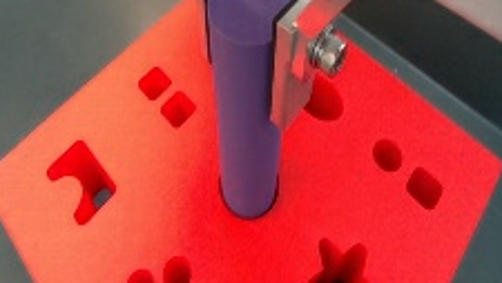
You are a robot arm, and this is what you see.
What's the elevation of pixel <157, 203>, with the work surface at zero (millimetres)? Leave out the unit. 49
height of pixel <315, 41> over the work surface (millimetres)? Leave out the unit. 153
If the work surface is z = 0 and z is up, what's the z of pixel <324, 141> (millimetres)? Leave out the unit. 48
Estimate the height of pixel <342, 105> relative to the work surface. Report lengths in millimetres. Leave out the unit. 45
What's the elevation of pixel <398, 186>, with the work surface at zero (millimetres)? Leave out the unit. 48
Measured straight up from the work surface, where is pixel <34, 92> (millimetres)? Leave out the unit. 0
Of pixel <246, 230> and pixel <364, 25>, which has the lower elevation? pixel <364, 25>
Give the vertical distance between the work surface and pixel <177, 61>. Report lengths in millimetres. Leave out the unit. 47
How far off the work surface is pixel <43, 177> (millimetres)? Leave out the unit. 49
